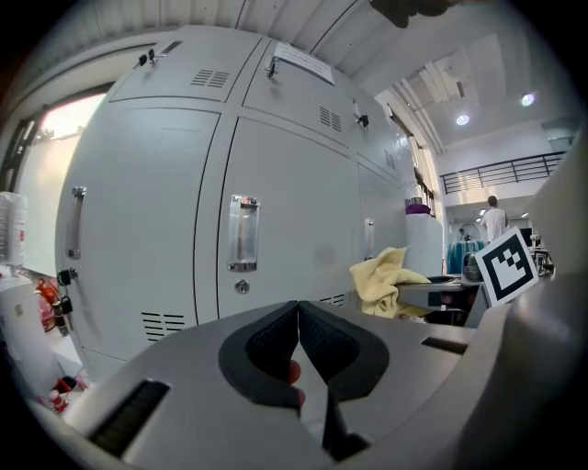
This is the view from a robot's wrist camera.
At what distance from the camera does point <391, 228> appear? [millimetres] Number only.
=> 381
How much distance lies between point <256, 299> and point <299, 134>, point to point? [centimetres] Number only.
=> 30.8
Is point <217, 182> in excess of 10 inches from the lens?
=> No.
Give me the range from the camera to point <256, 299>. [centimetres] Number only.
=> 19.3
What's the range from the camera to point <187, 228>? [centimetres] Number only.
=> 15.6
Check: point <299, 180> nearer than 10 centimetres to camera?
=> No.
